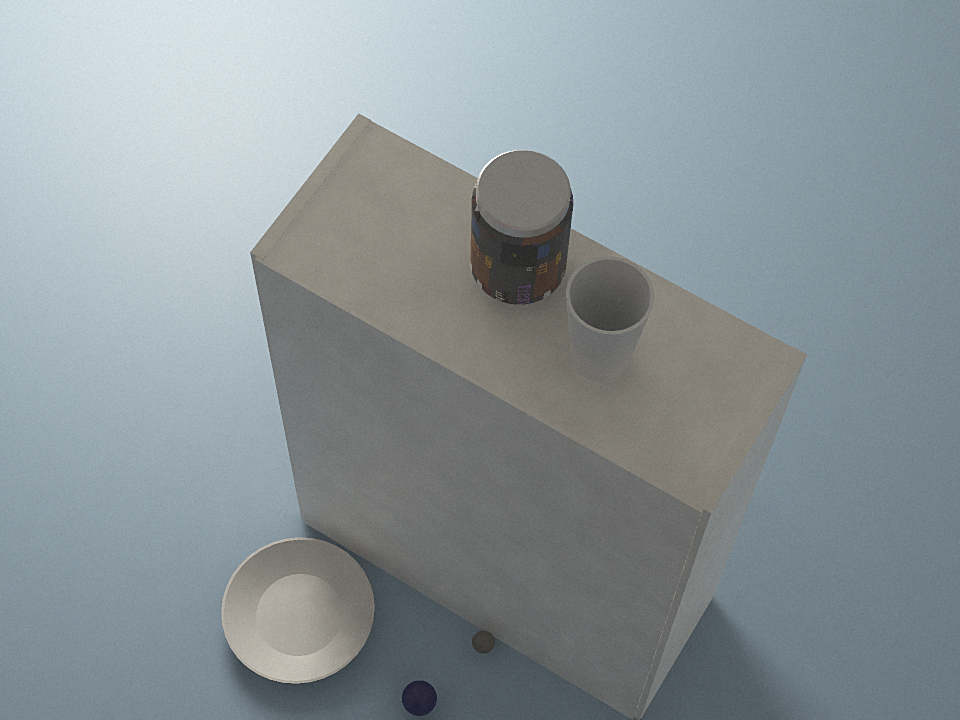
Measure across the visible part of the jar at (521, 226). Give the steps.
Actual span ≈ 8.1 cm
Endpoints: (471, 223), (569, 230)
Span in pixels = √((569 - 471)² + (230 - 223)²) = 98 px
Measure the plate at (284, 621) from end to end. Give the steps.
Actual span ≈ 17.4 cm
Endpoints: (243, 663), (350, 557)
Span in pixels = √((350 - 243)² + (663 - 557)²) = 151 px
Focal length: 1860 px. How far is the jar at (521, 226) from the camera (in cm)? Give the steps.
Depth = focal length × actual span / span in pixels = 1860 × 8.1 / 98 = 153.7 cm
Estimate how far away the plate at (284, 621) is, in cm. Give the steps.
Depth = focal length × actual span / span in pixels = 1860 × 17.4 / 151 = 214.3 cm
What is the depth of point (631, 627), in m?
1.86
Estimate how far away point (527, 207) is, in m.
1.52
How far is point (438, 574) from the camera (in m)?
2.08
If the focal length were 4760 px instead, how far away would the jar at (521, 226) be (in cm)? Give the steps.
Depth = focal length × actual span / span in pixels = 4760 × 8.1 / 98 = 393.4 cm
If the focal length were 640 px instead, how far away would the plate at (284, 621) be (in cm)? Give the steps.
Depth = focal length × actual span / span in pixels = 640 × 17.4 / 151 = 73.7 cm
